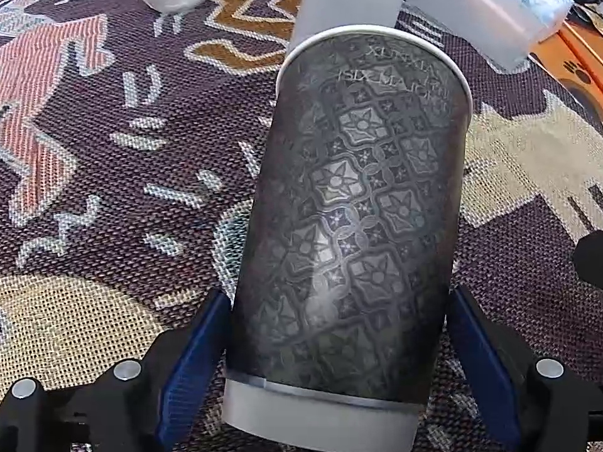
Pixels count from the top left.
Between the patterned paper cup and the woven cloth, which is at greater depth? Format: JSON
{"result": "woven cloth"}
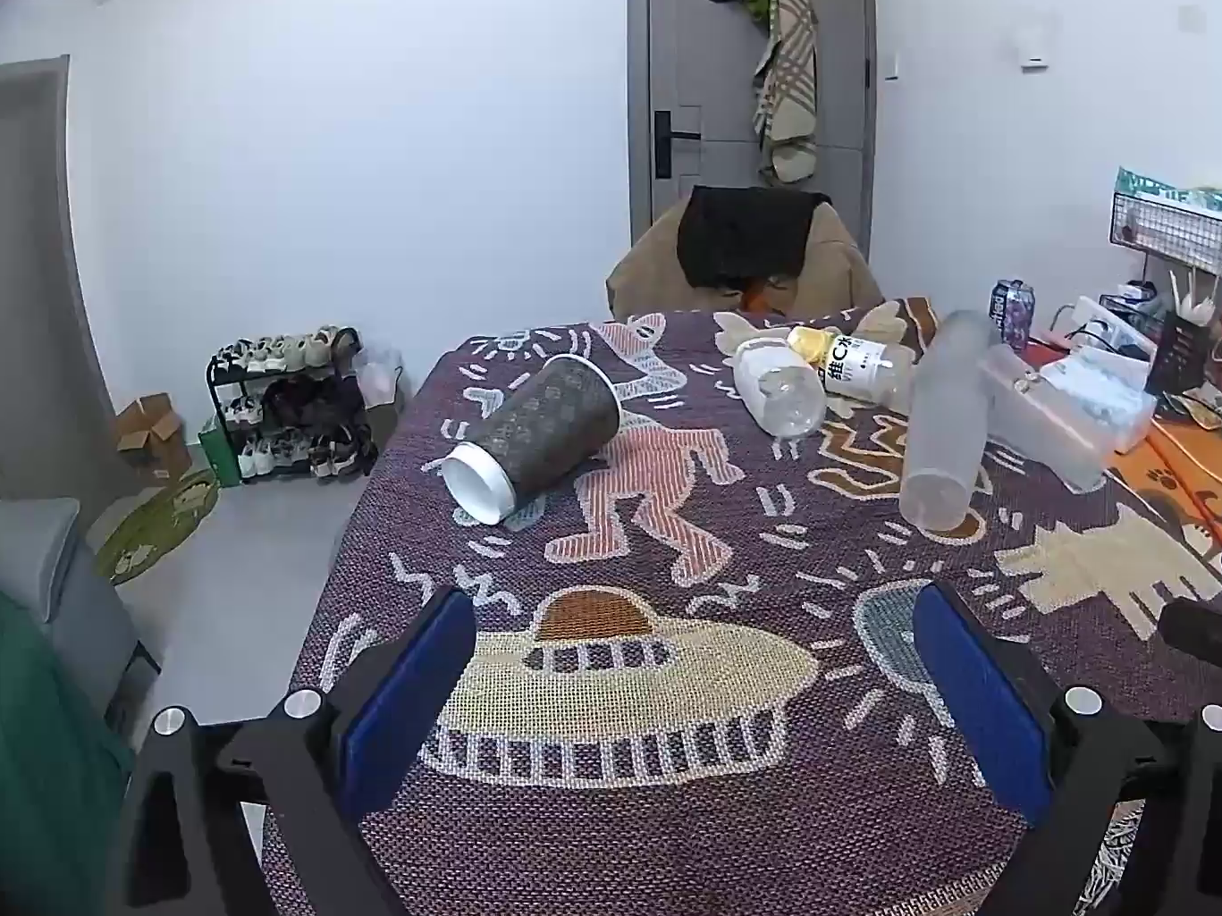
Between the bench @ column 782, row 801 and the dark patterned paper cup, which is at greater depth? Format: JSON
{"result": "dark patterned paper cup"}
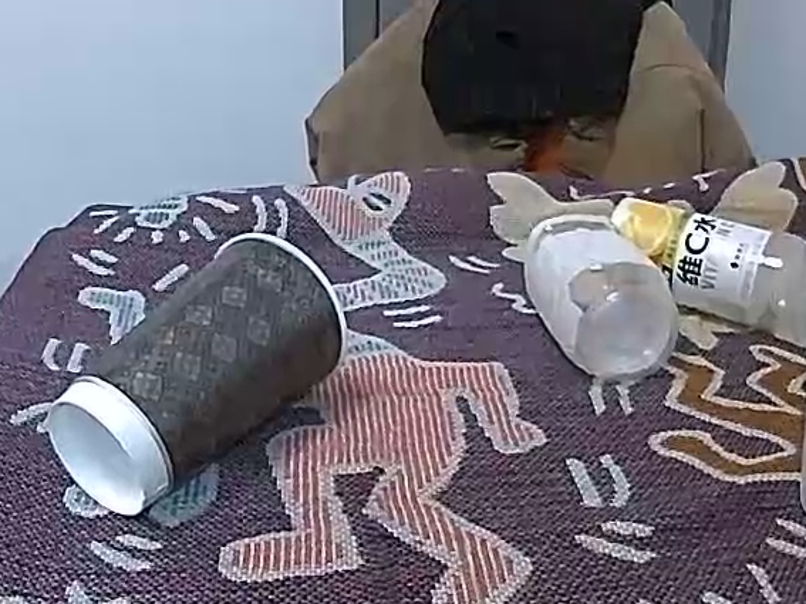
Between the chair and the dark patterned paper cup, which is at greater depth? Format: JSON
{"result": "chair"}
